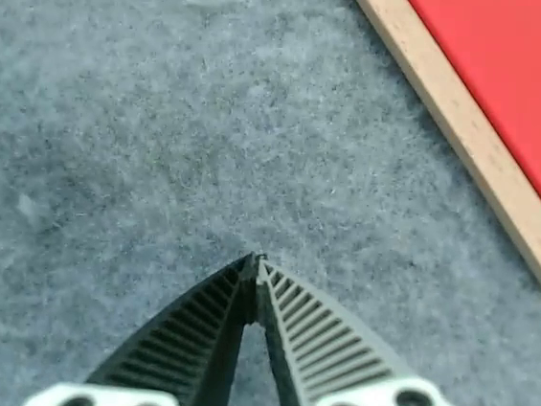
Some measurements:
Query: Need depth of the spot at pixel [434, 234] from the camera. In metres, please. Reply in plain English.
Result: Roughly 0.121 m from the viewpoint.
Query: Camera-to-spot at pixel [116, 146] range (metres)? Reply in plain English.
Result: Estimated at 0.136 m.
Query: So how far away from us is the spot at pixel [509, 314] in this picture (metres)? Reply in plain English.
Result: I'd say 0.118 m.
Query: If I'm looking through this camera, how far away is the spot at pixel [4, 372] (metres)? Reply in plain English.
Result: Approximately 0.137 m.
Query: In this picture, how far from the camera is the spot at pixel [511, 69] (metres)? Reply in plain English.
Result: 0.113 m or so.
